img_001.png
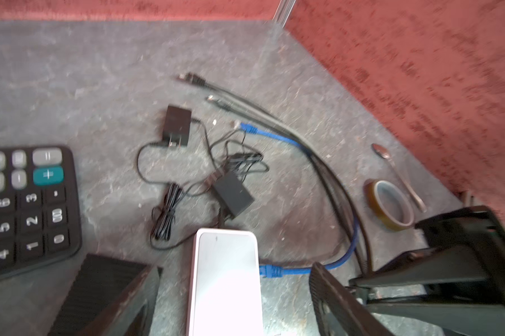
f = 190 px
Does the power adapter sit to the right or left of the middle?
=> left
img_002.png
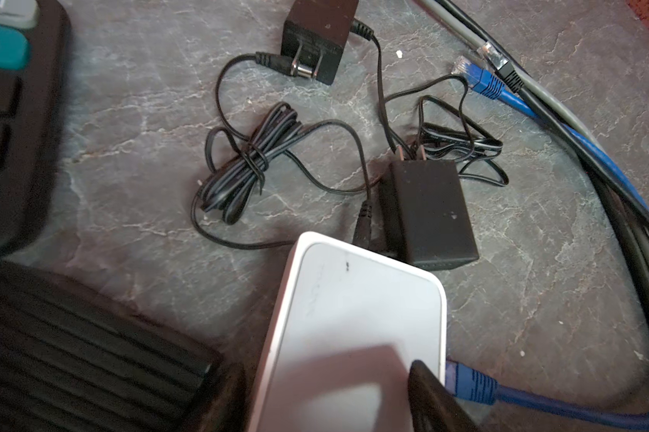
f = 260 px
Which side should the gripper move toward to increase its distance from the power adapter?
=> left
